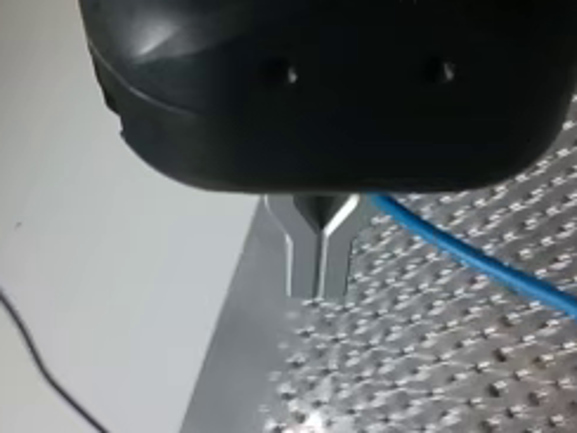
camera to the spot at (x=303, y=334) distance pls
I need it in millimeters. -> 429 millimeters
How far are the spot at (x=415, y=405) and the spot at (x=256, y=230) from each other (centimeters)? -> 15.6 centimeters
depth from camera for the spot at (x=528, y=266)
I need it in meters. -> 0.409 meters
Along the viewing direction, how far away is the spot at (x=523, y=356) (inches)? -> 15.1 inches
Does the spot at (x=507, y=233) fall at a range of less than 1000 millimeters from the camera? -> yes
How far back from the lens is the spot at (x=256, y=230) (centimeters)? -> 47.5 centimeters
